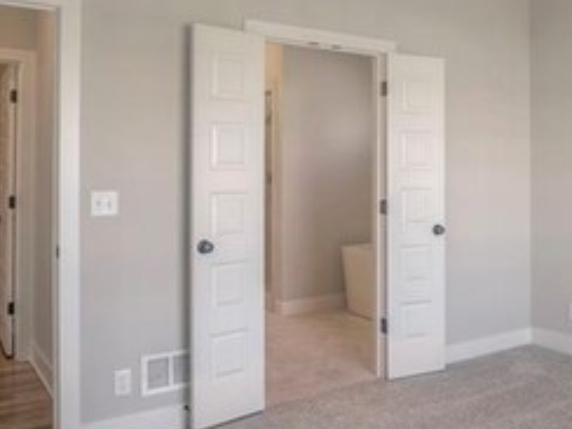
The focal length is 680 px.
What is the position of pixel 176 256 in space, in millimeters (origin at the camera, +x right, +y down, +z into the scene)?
(-534, 213, 3925)

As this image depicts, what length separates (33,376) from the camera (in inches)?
206

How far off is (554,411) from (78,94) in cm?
300

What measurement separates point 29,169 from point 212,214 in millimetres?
2127

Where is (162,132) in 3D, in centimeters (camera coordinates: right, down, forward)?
(-60, -44, 385)

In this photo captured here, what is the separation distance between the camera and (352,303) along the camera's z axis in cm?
665

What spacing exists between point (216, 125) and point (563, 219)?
2.60 meters

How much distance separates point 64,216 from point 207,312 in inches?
33.7

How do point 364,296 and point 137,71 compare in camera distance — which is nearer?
point 137,71

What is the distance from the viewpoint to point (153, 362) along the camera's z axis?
12.8 ft

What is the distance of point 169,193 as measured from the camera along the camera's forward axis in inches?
153

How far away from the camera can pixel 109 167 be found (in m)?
3.75

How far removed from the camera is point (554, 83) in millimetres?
4761

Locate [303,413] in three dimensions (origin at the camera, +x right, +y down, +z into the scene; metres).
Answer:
(0.13, 1.11, 4.00)

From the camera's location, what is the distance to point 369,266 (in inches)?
247

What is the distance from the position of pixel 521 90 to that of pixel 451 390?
2.35 m

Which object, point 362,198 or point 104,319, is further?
point 362,198

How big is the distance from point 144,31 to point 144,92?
0.32 meters

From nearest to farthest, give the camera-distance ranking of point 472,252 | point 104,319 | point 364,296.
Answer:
point 104,319, point 472,252, point 364,296

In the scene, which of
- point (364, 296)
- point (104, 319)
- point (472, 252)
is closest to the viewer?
point (104, 319)

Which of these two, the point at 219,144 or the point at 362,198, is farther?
the point at 362,198

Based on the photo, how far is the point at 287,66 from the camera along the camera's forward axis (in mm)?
6702

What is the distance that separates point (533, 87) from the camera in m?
4.97
